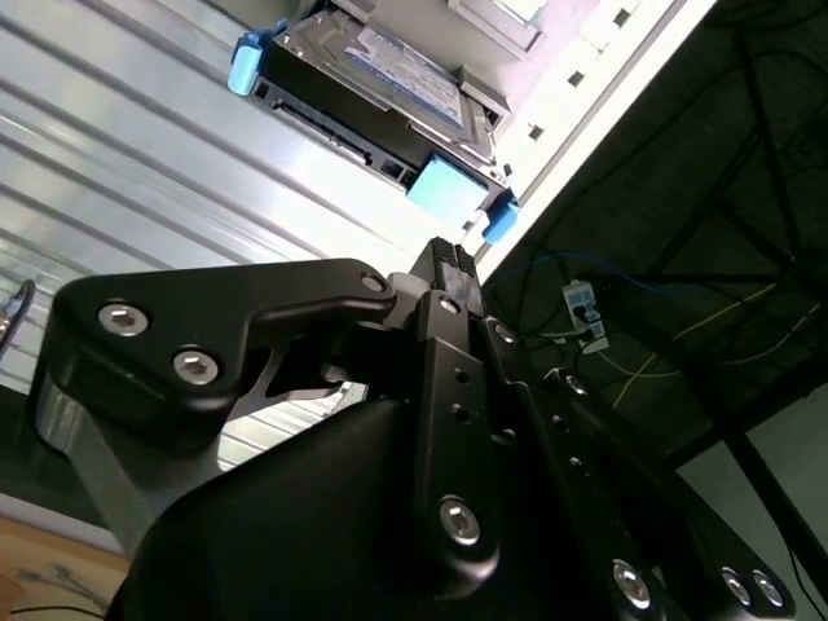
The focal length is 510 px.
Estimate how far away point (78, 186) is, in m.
0.373
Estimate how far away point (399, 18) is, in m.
0.296
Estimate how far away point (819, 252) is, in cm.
128.4
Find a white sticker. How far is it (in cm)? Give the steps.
Location: (390, 58)
Edge pixels: (359, 37), (460, 109)
Apparent size = √((460 − 359)² + (109 − 37)²) = 124 px
Actual size ≈ 5.9 cm
Depth = focal length × actual size ÷ apparent size = 510 × 5.9 ÷ 124 = 24.3 cm
